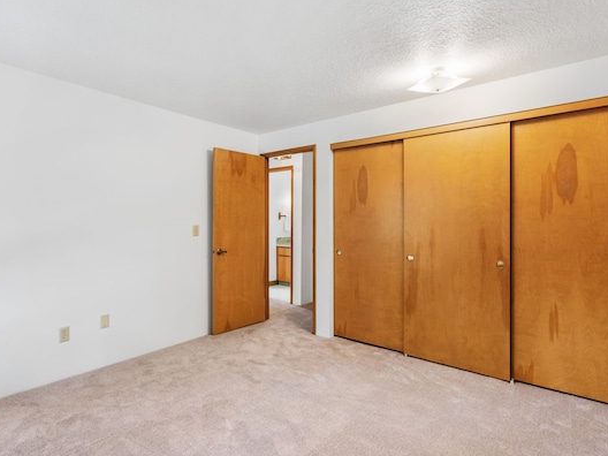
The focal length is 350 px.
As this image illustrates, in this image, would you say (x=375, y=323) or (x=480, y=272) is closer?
(x=480, y=272)

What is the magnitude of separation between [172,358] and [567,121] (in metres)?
3.59

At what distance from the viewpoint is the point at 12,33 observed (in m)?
1.89

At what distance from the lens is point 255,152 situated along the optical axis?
433 centimetres

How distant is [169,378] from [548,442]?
2.46 m

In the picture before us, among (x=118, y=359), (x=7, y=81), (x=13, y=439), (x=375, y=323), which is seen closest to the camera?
(x=13, y=439)

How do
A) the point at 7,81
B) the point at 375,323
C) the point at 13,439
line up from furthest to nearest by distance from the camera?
1. the point at 375,323
2. the point at 7,81
3. the point at 13,439

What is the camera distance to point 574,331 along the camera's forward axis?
254 cm

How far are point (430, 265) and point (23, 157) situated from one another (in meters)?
3.29

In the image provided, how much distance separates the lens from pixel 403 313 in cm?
328

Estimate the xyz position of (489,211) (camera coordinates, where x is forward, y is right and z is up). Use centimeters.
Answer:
(281, 144, 13)

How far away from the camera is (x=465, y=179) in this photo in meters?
2.91

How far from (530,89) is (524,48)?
0.48 metres

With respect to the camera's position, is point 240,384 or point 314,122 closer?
point 240,384

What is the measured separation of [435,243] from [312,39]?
6.32ft

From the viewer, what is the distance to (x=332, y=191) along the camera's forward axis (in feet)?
12.1

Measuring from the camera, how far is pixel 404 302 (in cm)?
324

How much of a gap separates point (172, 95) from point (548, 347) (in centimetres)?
353

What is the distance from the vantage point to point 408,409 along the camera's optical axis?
7.57 feet

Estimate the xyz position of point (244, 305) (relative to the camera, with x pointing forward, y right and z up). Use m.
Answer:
(3.98, -0.69, -0.90)

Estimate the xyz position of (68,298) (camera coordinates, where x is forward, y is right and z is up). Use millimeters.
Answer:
(2614, -1848, -555)

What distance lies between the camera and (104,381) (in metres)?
2.56

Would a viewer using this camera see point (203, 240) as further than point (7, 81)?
Yes
